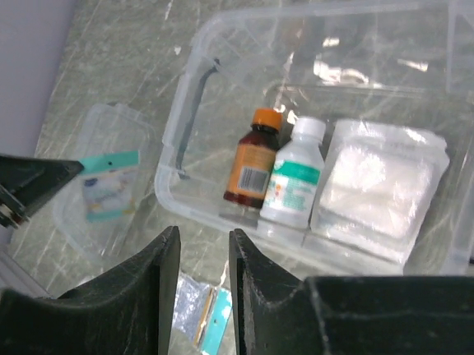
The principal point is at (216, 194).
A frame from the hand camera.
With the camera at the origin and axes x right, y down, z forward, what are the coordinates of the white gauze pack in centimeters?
(14.2, -2.2, 27.1)
